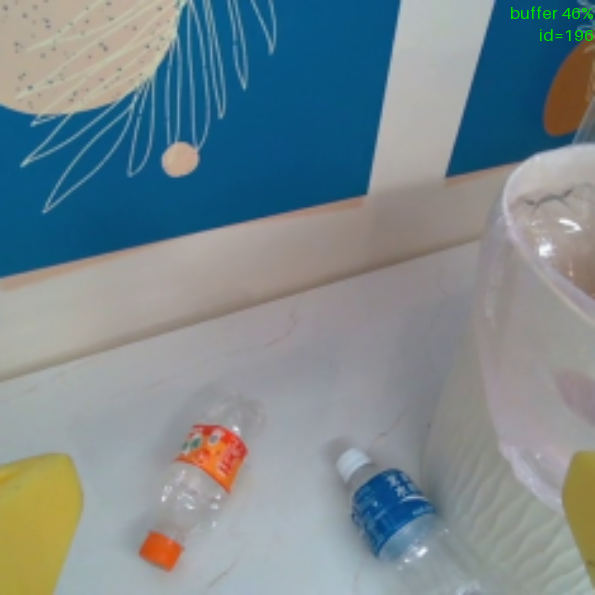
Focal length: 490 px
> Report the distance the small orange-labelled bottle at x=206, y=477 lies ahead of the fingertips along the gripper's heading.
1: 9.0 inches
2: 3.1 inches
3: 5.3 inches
1
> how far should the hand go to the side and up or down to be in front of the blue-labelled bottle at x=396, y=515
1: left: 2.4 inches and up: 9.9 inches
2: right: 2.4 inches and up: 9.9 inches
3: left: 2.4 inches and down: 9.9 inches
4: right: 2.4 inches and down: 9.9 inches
4
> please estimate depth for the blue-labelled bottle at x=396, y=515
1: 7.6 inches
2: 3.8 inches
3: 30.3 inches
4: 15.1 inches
4
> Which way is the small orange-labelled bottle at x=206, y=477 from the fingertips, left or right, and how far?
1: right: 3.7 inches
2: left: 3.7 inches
2
